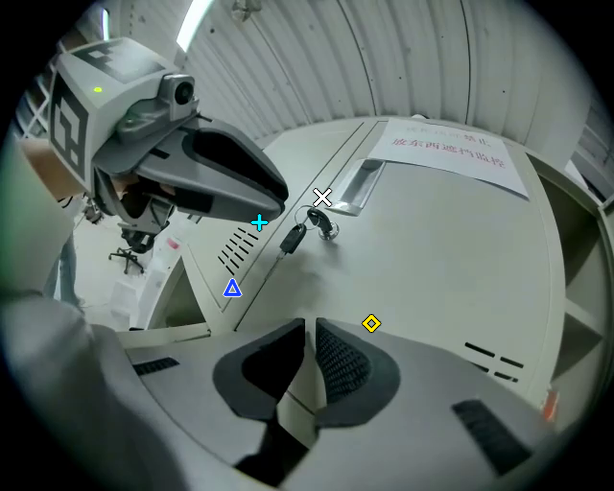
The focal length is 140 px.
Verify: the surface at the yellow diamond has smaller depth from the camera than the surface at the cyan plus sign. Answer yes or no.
yes

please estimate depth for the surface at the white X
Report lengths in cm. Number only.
17.5

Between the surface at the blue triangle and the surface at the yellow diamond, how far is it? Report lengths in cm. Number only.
15.6

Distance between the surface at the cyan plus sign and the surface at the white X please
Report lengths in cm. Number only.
9.3

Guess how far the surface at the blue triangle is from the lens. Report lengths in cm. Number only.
16.4

